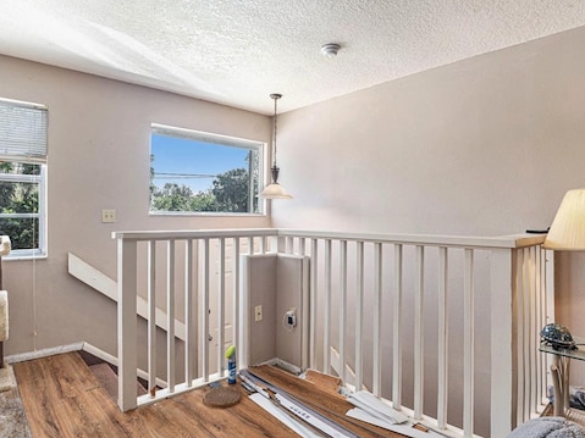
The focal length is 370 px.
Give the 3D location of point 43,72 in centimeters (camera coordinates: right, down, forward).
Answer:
(-206, -121, 293)

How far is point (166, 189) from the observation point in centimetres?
384

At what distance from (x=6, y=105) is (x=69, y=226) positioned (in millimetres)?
1061

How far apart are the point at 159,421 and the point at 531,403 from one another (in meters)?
1.92

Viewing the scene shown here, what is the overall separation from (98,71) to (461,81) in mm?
3043

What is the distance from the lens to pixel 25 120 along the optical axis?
287cm

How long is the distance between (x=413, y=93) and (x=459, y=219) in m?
1.17

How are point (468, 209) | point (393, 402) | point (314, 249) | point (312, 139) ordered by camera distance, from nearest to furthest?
1. point (393, 402)
2. point (314, 249)
3. point (468, 209)
4. point (312, 139)

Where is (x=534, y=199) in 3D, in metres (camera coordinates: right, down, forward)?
(1.70, -0.14, 2.73)

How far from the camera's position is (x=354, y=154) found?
380cm

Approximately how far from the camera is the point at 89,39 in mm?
2543

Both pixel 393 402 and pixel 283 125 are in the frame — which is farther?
pixel 283 125

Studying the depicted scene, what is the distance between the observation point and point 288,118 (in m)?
4.49

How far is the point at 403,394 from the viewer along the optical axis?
11.1 feet

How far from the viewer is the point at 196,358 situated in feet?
7.88

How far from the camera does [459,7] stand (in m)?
2.27

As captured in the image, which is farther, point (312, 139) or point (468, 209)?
point (312, 139)

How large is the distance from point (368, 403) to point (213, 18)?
2.50 metres

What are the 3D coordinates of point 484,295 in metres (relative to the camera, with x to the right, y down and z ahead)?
(1.46, 0.59, 2.95)

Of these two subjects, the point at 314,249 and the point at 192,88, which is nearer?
the point at 314,249

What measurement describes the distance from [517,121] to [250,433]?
2.73 meters

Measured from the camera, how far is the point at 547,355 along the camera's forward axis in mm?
2257

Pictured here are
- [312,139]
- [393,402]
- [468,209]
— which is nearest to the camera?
[393,402]
